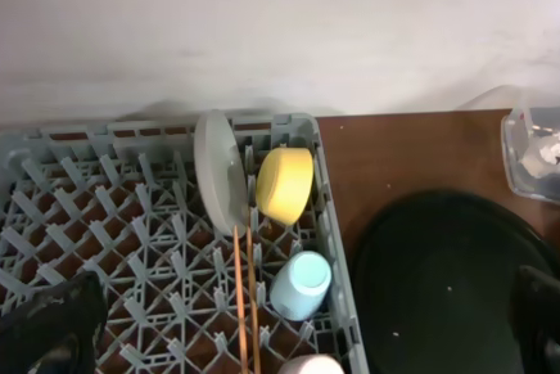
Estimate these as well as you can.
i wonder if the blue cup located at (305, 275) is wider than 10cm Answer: No.
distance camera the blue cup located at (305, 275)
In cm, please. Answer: 52.1cm.
